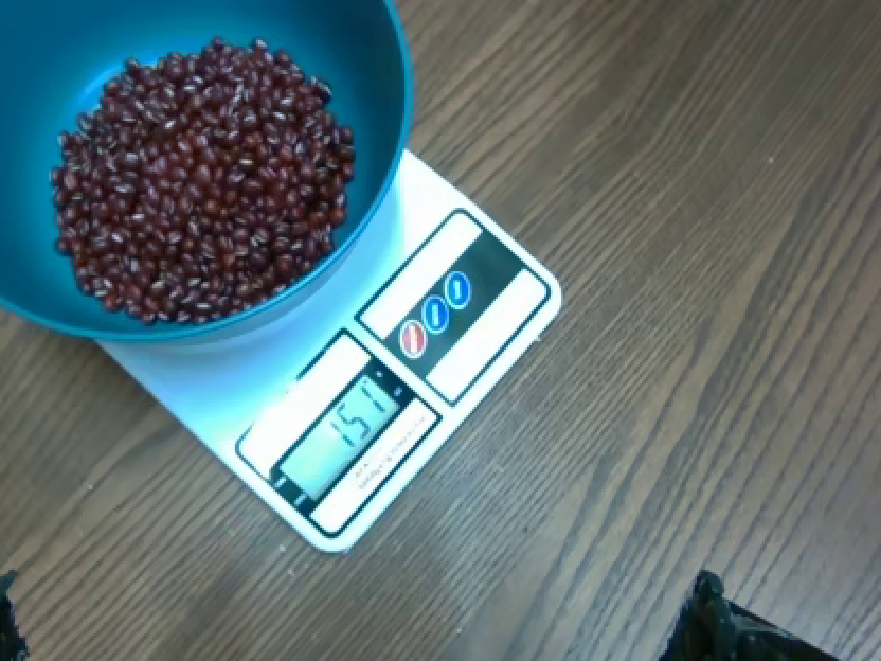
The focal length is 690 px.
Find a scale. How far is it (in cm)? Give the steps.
Pixel: (322, 399)
Edges: (216, 455), (462, 196)
Size in the image = √((462 − 216)² + (455 − 196)²) = 357 px
Physical size ≈ 15.1 cm
Distance from the camera = focal length × physical size ÷ size in the image = 690 × 15.1 ÷ 357 = 29.2 cm
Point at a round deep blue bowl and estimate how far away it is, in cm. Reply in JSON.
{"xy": [11, 62], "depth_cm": 25.6}
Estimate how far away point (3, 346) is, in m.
0.31
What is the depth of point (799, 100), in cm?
32.6
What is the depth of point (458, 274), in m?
0.29
